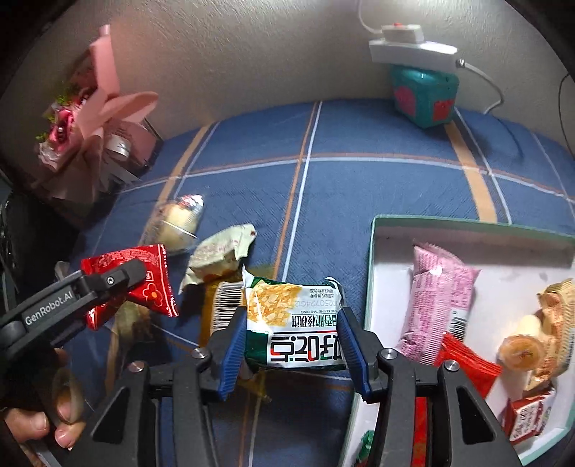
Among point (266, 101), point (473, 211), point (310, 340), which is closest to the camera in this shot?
point (310, 340)

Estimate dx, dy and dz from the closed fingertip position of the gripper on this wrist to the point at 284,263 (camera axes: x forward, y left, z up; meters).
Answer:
(0.074, 0.007, 0.026)

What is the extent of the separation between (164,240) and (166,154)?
0.948ft

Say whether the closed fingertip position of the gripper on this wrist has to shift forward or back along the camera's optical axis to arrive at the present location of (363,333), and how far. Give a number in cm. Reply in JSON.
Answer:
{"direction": "back", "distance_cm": 4.0}

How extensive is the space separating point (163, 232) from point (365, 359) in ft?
0.747

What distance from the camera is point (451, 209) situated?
6.96 inches

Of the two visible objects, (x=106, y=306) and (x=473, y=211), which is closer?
(x=106, y=306)

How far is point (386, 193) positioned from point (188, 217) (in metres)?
0.216

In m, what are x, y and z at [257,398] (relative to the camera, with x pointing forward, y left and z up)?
(0.158, 0.029, -0.125)

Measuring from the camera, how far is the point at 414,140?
0.738 feet

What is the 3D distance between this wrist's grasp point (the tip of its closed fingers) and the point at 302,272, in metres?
0.069

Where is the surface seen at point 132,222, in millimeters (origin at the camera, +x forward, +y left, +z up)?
(317, 281, 53)

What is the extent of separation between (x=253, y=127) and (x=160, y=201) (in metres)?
0.194

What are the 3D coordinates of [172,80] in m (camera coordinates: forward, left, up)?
(0.281, 0.227, 0.329)

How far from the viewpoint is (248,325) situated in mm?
112

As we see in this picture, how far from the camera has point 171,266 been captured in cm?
24.3

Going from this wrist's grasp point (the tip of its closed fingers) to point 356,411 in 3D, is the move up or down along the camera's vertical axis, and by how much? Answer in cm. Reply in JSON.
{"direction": "down", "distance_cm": 8.1}

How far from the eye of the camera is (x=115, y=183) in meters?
0.374

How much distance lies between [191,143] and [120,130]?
153 mm

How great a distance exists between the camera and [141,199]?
13.31 inches

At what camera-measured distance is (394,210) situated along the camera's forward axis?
195mm

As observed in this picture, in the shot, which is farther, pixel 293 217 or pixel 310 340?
pixel 293 217

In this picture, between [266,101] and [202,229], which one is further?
[266,101]

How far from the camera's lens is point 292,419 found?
0.144 metres

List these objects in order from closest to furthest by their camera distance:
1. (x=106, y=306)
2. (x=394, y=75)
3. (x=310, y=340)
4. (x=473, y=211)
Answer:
(x=310, y=340), (x=106, y=306), (x=473, y=211), (x=394, y=75)

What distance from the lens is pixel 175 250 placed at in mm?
226

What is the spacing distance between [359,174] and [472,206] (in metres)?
0.132
